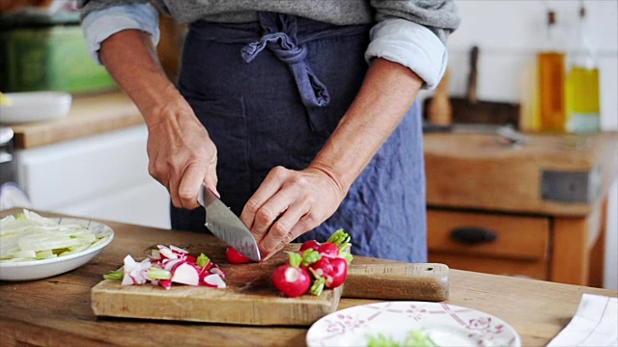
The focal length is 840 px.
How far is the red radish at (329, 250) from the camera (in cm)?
102.0
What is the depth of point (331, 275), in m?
0.99
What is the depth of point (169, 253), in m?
1.05
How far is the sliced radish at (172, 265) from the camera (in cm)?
102.6
